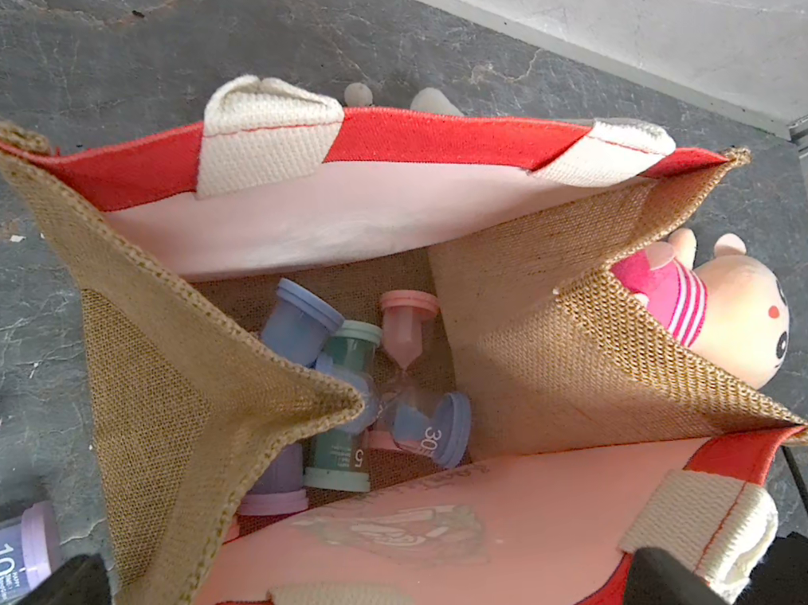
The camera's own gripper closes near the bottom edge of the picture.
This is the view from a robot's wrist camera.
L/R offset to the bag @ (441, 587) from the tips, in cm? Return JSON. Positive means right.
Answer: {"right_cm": 2.3}
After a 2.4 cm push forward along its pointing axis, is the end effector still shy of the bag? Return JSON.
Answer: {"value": true}
